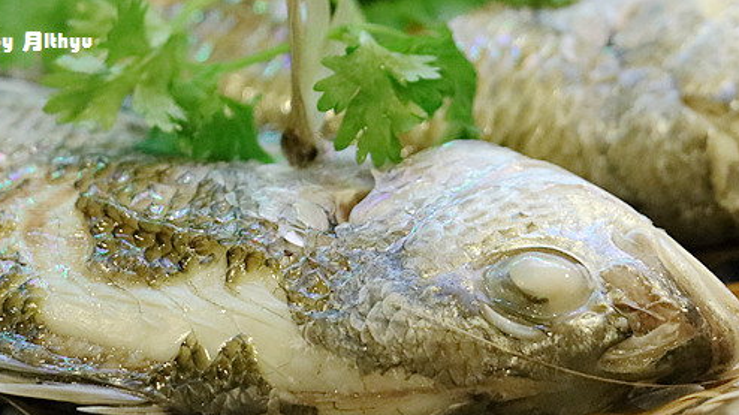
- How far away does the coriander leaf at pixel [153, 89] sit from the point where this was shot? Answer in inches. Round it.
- I'd estimate 8 in.
